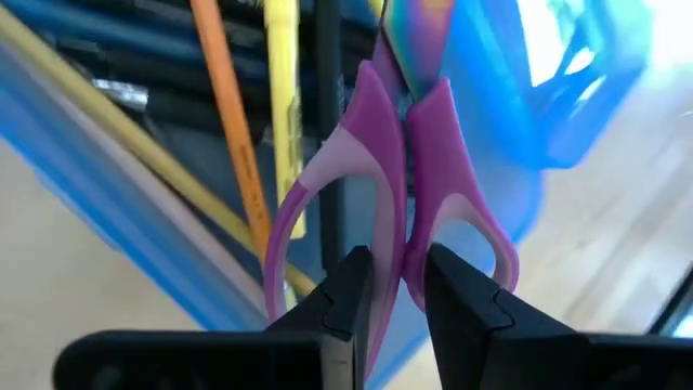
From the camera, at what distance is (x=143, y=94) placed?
4.50 inches

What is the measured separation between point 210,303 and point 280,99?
0.266ft

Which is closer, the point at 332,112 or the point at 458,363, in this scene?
the point at 458,363

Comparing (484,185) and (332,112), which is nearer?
(332,112)

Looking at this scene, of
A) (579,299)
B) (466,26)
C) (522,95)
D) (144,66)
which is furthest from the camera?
(579,299)

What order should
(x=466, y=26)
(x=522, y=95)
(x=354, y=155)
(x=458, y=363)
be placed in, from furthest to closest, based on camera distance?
(x=522, y=95)
(x=466, y=26)
(x=354, y=155)
(x=458, y=363)

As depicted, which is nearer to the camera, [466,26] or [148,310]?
[148,310]

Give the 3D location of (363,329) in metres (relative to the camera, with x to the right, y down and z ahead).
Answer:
(0.003, 0.026, 0.069)

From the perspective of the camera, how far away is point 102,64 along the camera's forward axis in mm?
109

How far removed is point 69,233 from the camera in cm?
11.5

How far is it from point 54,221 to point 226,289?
6.0 centimetres

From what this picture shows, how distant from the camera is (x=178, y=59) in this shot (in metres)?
0.12

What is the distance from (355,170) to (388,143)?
0.01 metres

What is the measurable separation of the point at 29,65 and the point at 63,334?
0.09m

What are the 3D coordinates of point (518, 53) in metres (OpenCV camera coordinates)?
(0.094, -0.081, 0.194)

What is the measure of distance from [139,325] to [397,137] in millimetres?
115

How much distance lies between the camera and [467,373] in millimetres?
62

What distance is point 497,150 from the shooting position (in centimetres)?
19.2

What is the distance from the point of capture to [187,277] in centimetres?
12.9

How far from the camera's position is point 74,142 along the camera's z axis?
0.11 metres

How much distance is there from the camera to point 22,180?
10.8 cm

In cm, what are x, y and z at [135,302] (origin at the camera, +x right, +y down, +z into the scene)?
(-7.7, 3.7, 12.5)

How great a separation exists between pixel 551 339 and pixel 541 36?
215mm
